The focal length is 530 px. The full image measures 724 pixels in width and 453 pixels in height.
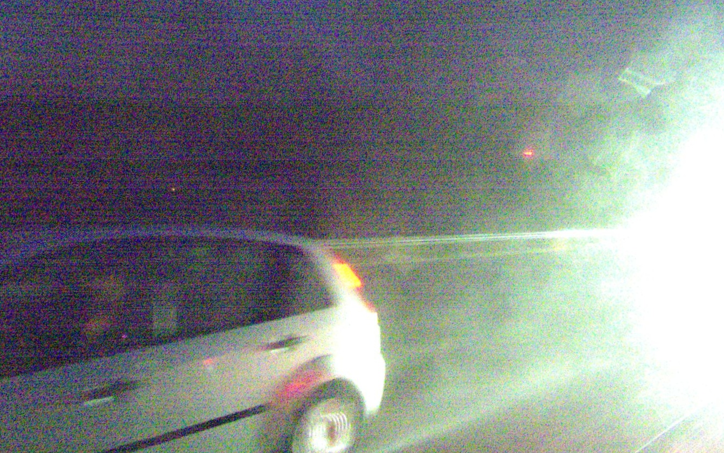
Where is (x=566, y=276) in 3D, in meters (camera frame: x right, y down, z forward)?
(4.86, 1.14, 13.00)

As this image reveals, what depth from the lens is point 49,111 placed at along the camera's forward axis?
15.7 meters

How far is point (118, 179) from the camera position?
16891 mm

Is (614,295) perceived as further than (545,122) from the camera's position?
No

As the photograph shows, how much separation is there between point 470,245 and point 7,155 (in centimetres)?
1748

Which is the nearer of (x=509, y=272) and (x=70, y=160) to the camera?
(x=509, y=272)

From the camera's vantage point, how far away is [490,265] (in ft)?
50.9

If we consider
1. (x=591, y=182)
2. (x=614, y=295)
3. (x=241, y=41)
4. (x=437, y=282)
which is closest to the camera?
(x=241, y=41)

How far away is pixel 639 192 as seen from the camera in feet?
149

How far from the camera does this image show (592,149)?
40.5 m

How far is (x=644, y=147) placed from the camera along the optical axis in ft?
171

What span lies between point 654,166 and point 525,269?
170 ft

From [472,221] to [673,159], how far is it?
125ft

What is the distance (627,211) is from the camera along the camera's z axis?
144 feet

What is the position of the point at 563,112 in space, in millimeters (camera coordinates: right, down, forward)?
(13548, -7377, 36527)

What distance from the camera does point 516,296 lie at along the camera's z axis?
32.2 ft

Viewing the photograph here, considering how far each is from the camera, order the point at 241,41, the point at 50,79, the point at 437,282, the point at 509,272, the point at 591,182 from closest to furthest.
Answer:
the point at 241,41
the point at 437,282
the point at 509,272
the point at 50,79
the point at 591,182

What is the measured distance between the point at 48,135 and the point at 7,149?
127 centimetres

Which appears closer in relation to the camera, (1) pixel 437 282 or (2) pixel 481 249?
(1) pixel 437 282

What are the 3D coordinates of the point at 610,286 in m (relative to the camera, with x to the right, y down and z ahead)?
(5.16, 1.19, 11.41)

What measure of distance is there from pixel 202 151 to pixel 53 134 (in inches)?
368

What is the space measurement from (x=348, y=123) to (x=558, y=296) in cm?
2024

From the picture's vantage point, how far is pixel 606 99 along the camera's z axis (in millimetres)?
39551
